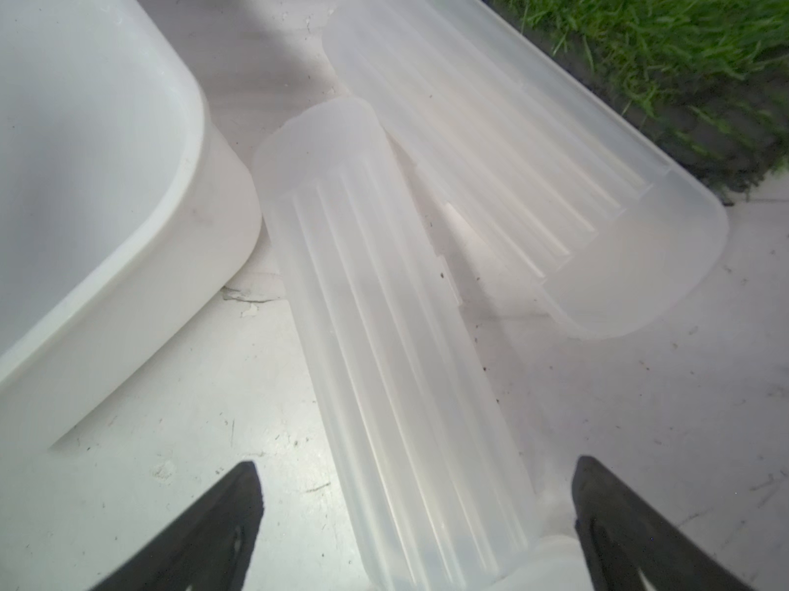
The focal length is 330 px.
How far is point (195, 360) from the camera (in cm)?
18.7
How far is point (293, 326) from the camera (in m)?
0.18
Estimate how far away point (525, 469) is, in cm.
14.5
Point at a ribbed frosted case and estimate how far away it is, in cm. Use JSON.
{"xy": [432, 473], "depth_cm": 15.2}
